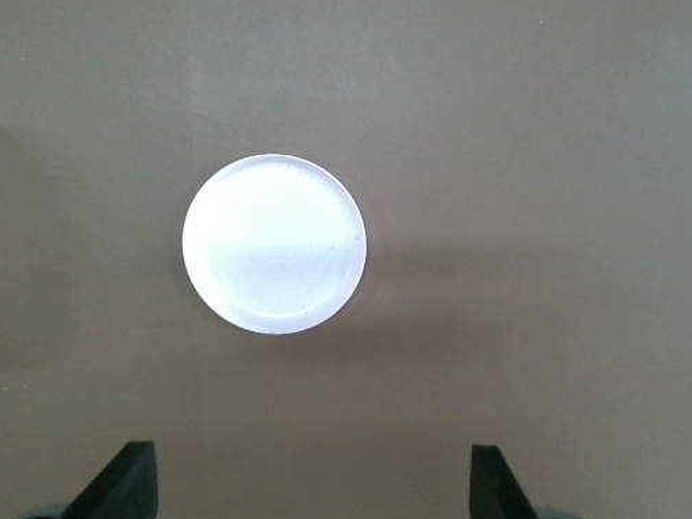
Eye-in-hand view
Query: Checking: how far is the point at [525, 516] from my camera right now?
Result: 114 mm
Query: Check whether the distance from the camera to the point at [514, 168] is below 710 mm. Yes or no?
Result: yes
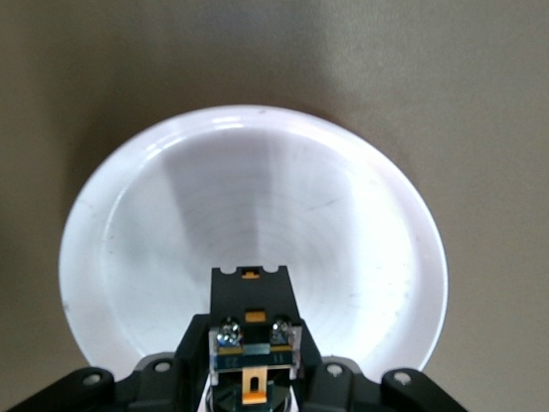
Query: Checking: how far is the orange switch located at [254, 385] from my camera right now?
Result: 130 mm
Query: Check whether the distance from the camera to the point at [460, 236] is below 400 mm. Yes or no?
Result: yes
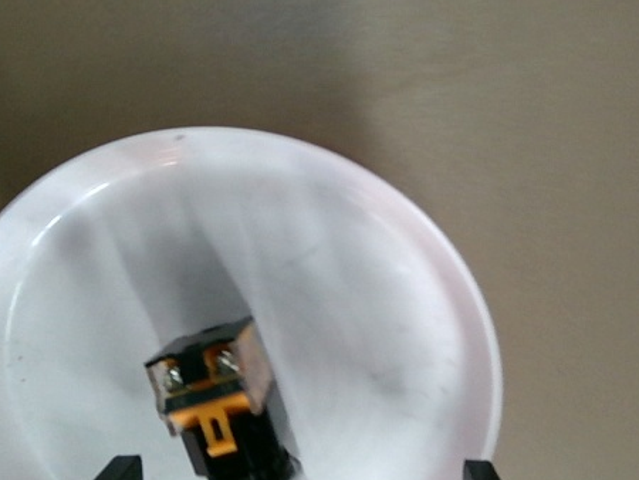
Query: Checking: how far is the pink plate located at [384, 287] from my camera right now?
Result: 194 mm
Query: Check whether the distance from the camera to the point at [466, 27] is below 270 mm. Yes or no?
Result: yes
